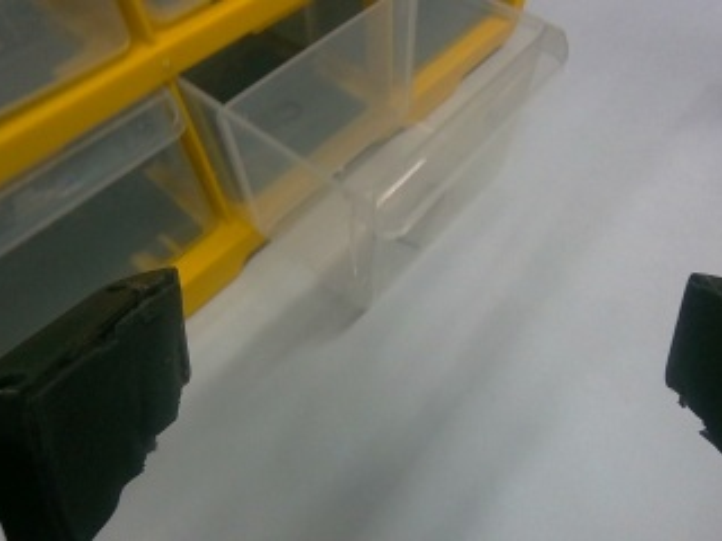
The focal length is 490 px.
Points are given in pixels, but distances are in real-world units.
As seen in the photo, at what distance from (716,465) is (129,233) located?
0.858 feet

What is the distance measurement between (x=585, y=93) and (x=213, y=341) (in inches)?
11.18

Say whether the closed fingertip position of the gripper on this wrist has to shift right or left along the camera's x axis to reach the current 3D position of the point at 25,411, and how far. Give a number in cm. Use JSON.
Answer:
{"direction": "left", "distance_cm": 5.1}

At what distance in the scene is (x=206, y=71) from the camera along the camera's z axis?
0.191 meters

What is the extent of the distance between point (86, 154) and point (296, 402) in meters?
0.127

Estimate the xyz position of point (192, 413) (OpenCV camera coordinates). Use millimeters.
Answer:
(-73, 63, 217)

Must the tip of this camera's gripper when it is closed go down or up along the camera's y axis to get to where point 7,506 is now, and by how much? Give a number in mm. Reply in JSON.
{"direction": "down", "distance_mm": 20}

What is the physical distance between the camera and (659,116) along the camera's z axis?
31.0 cm

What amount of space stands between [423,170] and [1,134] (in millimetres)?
123

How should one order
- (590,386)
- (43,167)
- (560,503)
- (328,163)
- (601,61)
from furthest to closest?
1. (601,61)
2. (328,163)
3. (590,386)
4. (560,503)
5. (43,167)

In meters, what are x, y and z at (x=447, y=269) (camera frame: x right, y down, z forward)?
(0.045, -0.001, 0.252)

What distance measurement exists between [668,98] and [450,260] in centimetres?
20.4

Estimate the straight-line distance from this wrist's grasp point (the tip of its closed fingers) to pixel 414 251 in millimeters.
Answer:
138

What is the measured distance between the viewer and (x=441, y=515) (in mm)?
192

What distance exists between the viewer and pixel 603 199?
274mm

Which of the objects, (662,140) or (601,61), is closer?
(662,140)

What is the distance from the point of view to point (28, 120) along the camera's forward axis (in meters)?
0.147

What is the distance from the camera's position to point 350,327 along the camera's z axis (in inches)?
9.32

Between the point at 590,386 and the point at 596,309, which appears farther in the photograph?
the point at 596,309

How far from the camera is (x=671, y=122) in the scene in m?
0.306

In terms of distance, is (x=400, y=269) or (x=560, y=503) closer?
(x=560, y=503)

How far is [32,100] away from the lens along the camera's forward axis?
146 millimetres

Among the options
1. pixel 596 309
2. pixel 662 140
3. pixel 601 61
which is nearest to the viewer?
pixel 596 309

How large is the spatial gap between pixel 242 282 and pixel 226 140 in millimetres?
92

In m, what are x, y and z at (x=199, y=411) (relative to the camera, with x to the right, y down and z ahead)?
(-0.071, 0.062, 0.218)

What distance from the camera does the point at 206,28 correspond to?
17.1 centimetres

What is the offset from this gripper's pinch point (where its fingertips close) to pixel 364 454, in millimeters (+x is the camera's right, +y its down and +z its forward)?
(-13, 70, 92)
